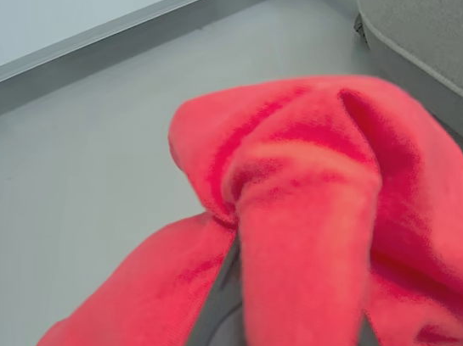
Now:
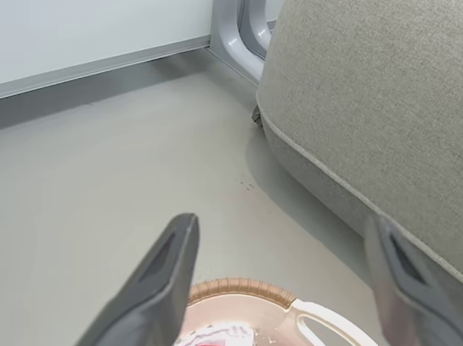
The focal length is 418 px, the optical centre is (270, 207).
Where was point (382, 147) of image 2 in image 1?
out of view
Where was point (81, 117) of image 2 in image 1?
[193, 42]
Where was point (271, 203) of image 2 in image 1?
hidden
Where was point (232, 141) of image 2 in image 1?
[334, 53]
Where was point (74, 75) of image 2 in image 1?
[184, 1]
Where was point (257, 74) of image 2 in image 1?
out of view
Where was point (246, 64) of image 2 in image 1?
out of view
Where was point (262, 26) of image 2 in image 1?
out of view
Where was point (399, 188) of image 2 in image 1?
out of view
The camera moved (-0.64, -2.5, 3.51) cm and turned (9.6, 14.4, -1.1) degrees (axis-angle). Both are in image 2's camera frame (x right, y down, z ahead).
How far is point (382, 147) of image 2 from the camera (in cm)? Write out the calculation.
Same point in image 1: out of view, so can't triangulate
Depth ≈ 40.0 cm
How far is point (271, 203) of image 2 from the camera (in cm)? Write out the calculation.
Same point in image 1: hidden, so can't triangulate
Depth ≈ 57.2 cm
